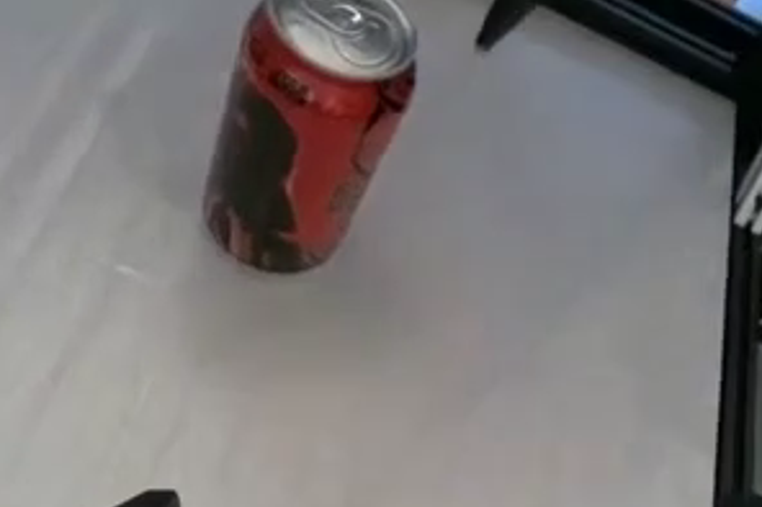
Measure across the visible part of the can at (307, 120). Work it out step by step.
Actual size ≈ 6.4 cm
Endpoints: (226, 100), (389, 140)
Size in pixels = √((389 − 226)² + (140 − 100)²) = 168 px
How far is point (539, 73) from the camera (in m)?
0.508
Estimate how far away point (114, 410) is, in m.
0.332
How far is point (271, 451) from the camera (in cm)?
34.6
